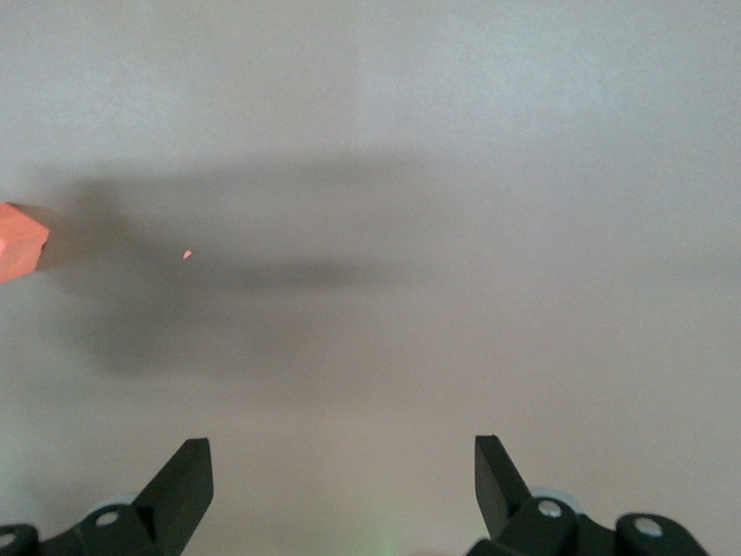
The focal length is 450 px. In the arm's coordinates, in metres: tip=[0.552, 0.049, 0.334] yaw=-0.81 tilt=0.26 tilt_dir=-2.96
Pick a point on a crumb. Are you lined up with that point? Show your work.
Crumb: at (188, 254)
Spot straight below the gripper: (404, 233)
Gap right in the picture ≈ -0.254 m
Gap up in the picture ≈ -0.030 m
Picture right, in the arm's axes = (cos(yaw), sin(yaw)) = (cos(-0.81), sin(-0.81)) = (0.689, -0.724)
Picture up, in the arm's axes = (-sin(yaw), cos(yaw)) = (0.724, 0.689)
Move = gap right · picture right + gap up · picture up = -0.254 · (0.689, -0.724) + (-0.030) · (0.724, 0.689) = (-0.197, 0.163) m
Target = tip + move = (0.552, 0.049) + (-0.197, 0.163) = (0.355, 0.212) m
Distance to move = √((-0.197)² + 0.163²) = 0.256 m
Lined up (within 0.02 m)? 0.256 ≥ 0.02, so no
